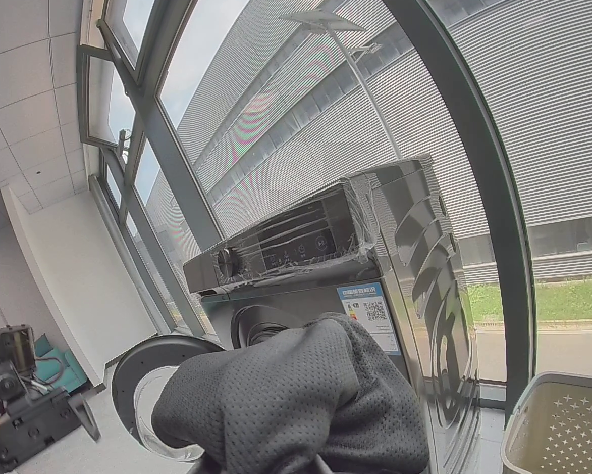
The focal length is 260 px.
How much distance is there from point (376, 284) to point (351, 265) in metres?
0.04

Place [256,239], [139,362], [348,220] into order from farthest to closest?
[139,362]
[256,239]
[348,220]

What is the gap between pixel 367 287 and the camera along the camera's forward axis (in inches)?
12.59

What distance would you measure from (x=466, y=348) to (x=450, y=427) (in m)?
0.16

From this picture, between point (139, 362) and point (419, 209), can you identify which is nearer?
point (419, 209)

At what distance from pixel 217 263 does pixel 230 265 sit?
42 millimetres

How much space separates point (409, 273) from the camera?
34.1 cm

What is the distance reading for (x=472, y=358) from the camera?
50.2 cm

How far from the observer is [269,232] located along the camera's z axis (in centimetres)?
39.9

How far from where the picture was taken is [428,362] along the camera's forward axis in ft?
1.13

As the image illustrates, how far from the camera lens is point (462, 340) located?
1.505 feet

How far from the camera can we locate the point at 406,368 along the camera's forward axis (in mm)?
306

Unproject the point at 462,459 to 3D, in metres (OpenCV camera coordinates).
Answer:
(0.429, 0.500, 0.440)

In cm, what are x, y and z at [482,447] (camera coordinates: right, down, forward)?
(52.5, 51.8, 48.2)

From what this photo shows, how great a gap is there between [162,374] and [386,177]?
718 mm

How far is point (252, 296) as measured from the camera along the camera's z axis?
0.49 meters

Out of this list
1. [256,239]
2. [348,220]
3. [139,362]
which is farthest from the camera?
[139,362]

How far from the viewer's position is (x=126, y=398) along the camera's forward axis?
1.938 ft

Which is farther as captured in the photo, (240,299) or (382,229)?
(240,299)

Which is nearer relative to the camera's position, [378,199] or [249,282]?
[378,199]

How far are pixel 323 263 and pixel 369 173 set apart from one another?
0.13 metres

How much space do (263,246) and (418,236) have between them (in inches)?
9.26

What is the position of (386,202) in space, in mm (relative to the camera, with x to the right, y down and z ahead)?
(114, -45, 335)
